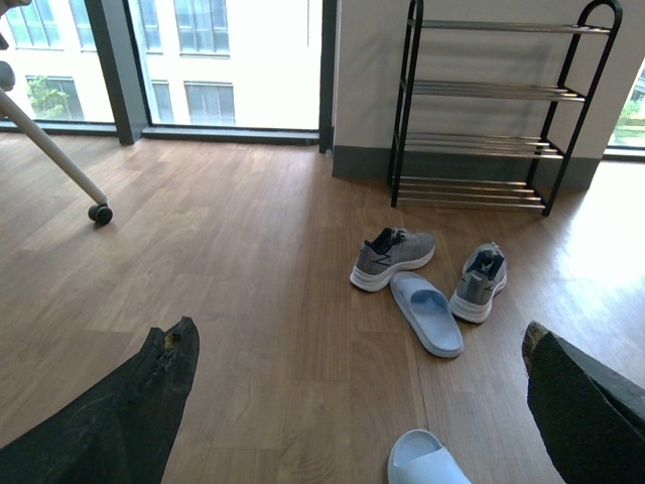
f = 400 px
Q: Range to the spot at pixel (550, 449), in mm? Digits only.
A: 89
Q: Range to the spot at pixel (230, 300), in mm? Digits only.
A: 875
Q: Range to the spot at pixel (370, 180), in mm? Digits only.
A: 1439
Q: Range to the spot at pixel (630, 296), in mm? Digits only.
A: 895
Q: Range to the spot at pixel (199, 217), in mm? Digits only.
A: 1206
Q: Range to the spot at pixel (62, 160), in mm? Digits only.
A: 1047
